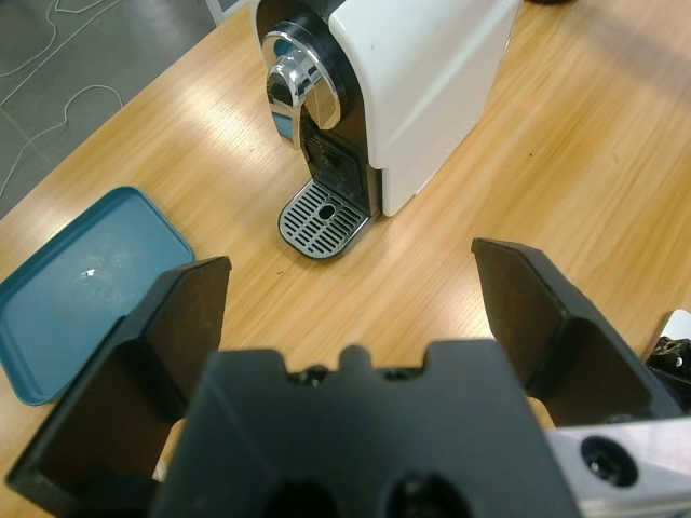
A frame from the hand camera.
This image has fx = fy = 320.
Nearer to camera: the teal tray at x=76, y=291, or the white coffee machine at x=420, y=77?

white coffee machine

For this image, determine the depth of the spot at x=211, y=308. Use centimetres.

10.5

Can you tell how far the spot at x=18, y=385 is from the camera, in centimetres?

33.6

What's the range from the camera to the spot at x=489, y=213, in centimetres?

35.4

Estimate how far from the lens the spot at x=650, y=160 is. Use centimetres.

35.3

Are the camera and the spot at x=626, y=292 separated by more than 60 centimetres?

No.

